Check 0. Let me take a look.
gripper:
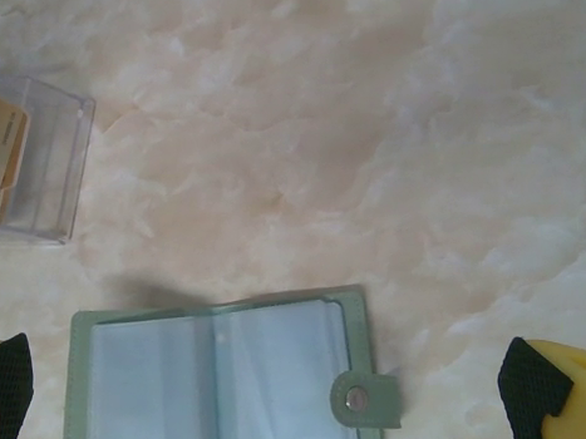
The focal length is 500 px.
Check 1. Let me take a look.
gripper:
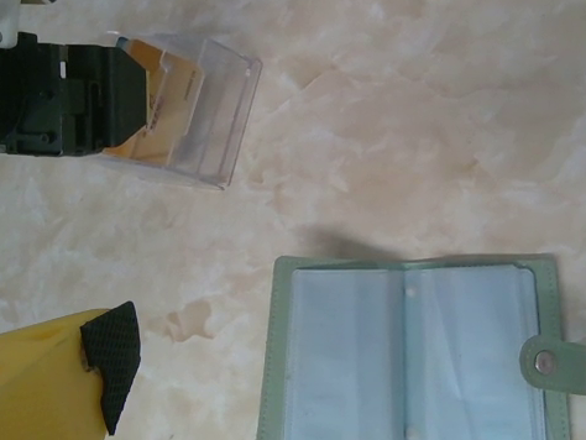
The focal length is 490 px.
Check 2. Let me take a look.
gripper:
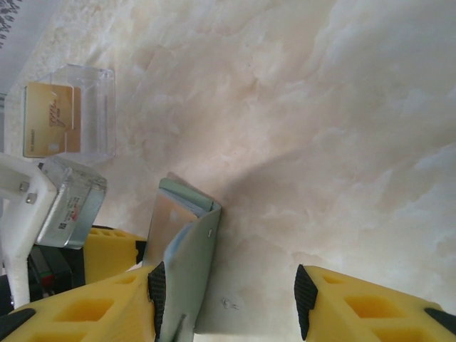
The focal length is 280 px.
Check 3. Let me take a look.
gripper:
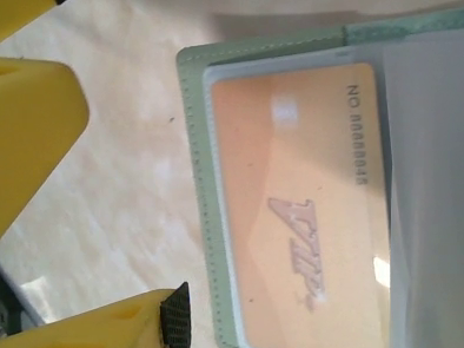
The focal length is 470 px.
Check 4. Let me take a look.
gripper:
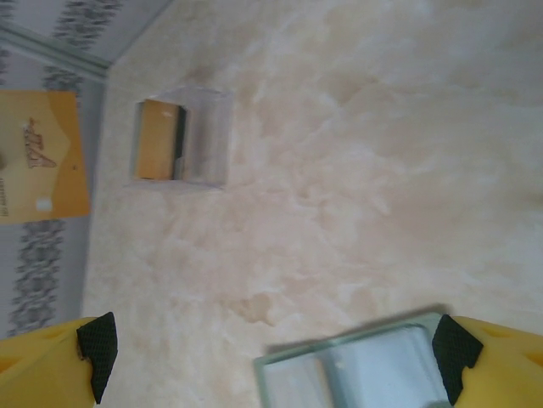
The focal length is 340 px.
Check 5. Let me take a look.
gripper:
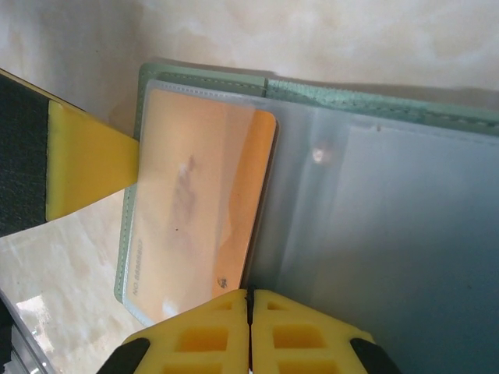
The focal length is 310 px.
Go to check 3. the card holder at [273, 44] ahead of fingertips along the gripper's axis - 6.3 cm.
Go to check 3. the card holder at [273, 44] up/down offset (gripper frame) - 3.8 cm up.
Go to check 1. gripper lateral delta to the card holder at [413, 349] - 2.7 cm to the right.
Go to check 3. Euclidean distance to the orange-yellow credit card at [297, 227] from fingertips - 3.8 cm.
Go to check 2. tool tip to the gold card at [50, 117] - 32.1 cm.
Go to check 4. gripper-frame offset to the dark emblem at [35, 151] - 15.8 cm to the left, then 1.0 cm up, then 14.8 cm forward.
